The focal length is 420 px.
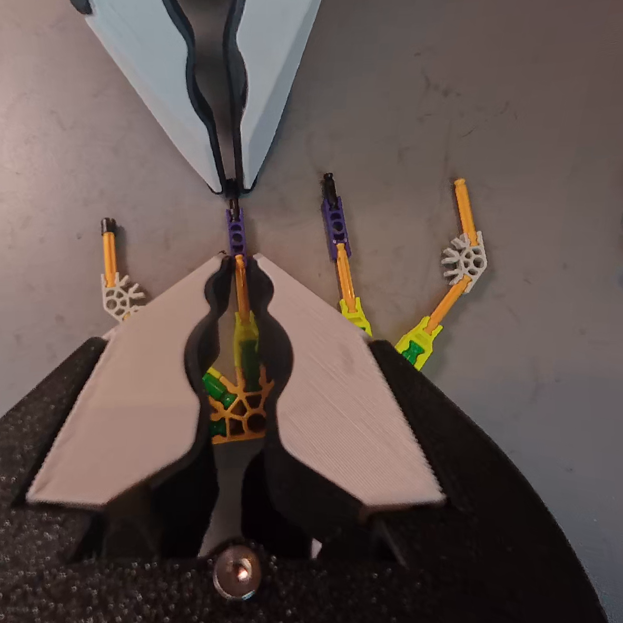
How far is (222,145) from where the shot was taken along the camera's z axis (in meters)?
0.157

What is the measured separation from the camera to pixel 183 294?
4.27 inches

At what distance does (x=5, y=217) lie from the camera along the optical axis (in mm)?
142

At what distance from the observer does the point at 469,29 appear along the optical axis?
17.9 centimetres

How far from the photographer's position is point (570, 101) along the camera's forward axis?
0.589ft

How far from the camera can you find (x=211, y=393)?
143 millimetres

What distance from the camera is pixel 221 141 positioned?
15.7 cm

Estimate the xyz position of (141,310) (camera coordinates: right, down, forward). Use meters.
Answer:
(-0.043, 0.000, 0.100)

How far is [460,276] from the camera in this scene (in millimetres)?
160

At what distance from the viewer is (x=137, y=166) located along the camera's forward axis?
0.152m

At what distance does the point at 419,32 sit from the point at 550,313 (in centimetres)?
11.9

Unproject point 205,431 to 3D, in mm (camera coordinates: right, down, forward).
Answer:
(-20, 21, 73)

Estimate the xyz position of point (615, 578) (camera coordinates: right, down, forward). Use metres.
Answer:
(0.094, 0.085, 0.155)
